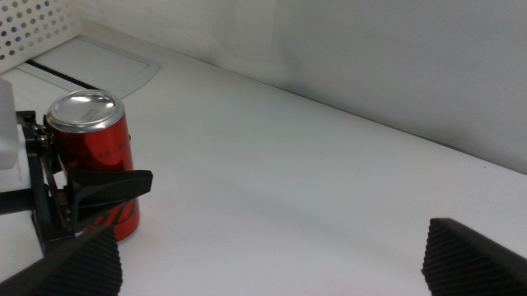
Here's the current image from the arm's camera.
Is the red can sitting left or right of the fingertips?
left
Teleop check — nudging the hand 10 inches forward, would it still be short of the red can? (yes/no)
No.
